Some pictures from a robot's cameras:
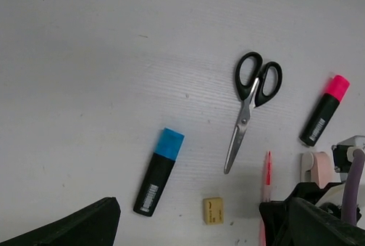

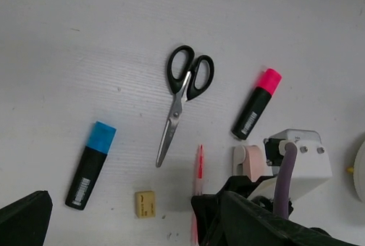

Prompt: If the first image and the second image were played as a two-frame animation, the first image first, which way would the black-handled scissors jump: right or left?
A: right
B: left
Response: B

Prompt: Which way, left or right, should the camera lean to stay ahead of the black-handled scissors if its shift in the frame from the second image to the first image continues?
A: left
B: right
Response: B

